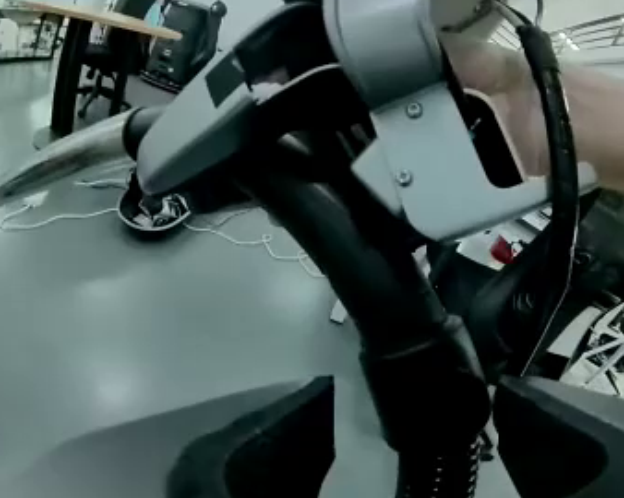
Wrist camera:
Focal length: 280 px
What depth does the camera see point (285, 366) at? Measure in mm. 983
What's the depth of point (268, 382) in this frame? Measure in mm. 917
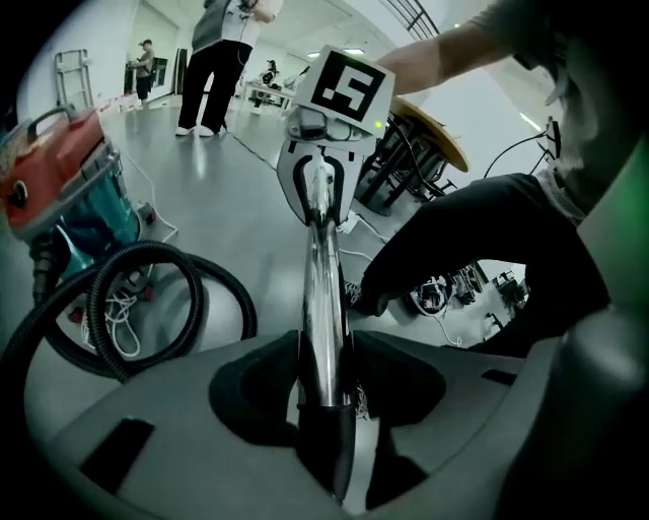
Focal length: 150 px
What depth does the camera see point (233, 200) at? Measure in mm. 649
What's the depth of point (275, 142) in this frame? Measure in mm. 1333
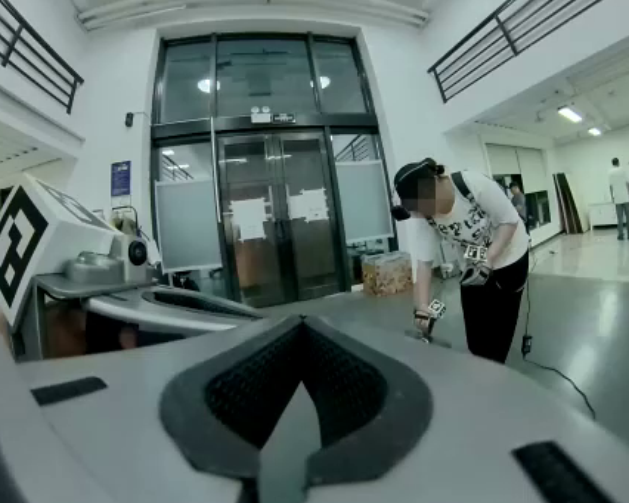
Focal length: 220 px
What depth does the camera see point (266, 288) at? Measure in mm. 3172
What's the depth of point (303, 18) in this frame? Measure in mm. 2581
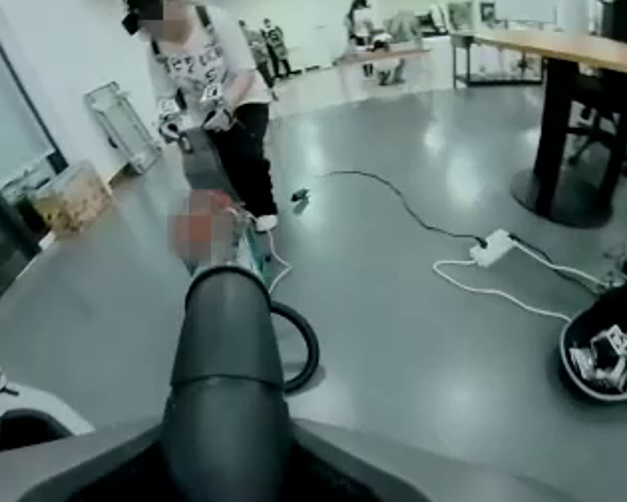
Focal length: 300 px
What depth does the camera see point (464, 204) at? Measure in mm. 1572
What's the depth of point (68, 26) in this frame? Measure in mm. 2237
